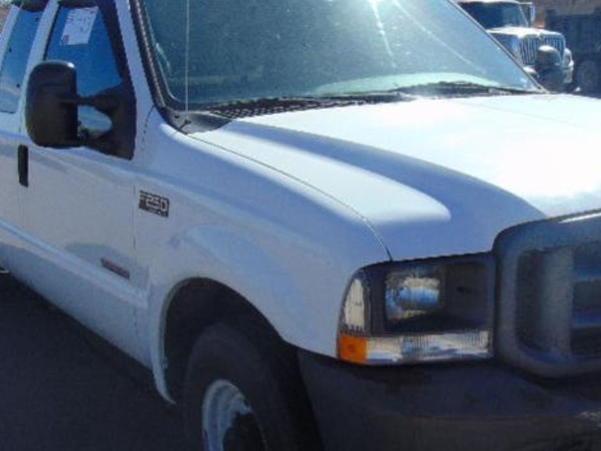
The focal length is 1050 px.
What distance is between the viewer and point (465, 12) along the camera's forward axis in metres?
5.10

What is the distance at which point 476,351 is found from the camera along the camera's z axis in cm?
278

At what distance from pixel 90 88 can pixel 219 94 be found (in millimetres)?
696

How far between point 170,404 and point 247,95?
1.20 meters

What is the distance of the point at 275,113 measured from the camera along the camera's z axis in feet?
12.4

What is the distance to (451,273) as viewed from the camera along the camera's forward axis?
282cm

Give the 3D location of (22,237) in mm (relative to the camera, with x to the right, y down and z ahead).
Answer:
(-1363, 58, 5147)

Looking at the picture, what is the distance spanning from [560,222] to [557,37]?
24006mm

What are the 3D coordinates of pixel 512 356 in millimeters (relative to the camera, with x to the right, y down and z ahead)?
(560, 344, 2756)

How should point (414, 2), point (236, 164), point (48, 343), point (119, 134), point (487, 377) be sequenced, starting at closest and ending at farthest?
point (487, 377)
point (236, 164)
point (119, 134)
point (414, 2)
point (48, 343)

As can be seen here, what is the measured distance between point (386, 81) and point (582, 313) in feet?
5.31

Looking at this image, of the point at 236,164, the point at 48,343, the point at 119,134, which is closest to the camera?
the point at 236,164

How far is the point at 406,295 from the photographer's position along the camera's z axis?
2791mm

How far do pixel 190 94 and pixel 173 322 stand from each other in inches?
33.8

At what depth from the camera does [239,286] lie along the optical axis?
10.3 ft

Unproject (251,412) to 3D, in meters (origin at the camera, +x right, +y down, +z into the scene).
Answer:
(-0.15, 0.59, 3.32)

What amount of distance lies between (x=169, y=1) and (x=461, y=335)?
2105 mm

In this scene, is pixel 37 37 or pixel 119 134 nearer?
pixel 119 134

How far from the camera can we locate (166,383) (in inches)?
148

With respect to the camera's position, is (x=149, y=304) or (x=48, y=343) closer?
(x=149, y=304)

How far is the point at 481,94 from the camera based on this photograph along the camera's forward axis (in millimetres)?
4242

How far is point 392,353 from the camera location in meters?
2.77

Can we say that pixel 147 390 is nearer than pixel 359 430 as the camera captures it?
No
